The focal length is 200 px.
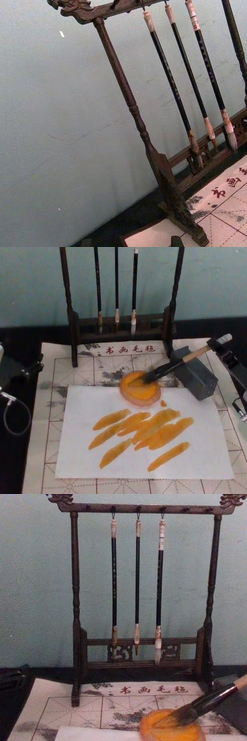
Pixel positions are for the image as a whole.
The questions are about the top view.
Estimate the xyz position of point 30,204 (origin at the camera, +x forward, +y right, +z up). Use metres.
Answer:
(0.337, -0.153, -0.134)

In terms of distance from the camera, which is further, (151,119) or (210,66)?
(151,119)

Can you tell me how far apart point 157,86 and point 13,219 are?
1.104 ft

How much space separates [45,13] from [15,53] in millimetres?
77

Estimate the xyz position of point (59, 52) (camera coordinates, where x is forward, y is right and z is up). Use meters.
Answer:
(0.321, -0.101, 0.112)

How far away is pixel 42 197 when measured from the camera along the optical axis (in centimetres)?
34.2

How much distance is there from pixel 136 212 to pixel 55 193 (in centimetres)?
14.1

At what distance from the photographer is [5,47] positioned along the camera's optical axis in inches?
11.61

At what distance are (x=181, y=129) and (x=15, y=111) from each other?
1.007 feet

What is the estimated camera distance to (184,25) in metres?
0.391

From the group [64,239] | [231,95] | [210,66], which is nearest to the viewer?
[210,66]

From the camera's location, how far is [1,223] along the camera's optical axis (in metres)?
0.326

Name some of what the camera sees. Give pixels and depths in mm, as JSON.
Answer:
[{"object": "wall", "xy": [39, 129], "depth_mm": 325}]

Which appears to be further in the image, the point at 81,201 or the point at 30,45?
the point at 81,201

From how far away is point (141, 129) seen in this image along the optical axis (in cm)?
22.8

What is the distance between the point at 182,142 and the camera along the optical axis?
42.4 cm

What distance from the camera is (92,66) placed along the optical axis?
0.340 meters

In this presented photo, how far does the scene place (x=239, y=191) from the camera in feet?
0.877
